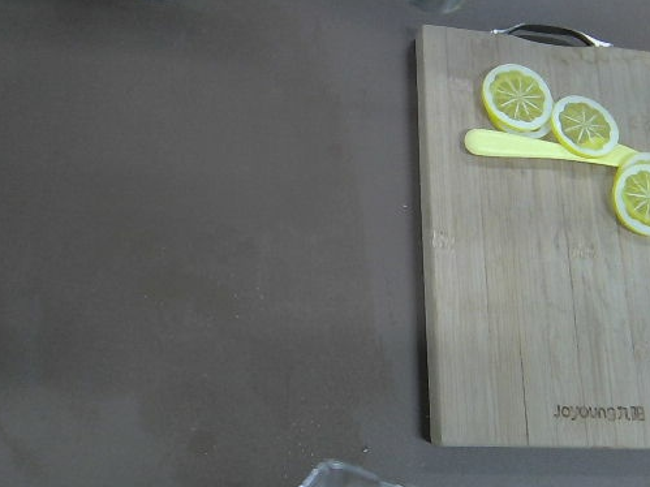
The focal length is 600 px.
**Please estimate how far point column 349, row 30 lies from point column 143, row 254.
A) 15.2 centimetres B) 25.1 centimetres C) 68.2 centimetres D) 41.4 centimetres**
B) 25.1 centimetres

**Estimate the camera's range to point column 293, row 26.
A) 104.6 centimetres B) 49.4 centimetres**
B) 49.4 centimetres

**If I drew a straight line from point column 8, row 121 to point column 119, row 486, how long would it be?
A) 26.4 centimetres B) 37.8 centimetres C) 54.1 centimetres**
A) 26.4 centimetres

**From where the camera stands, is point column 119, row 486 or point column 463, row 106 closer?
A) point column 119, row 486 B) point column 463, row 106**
A) point column 119, row 486

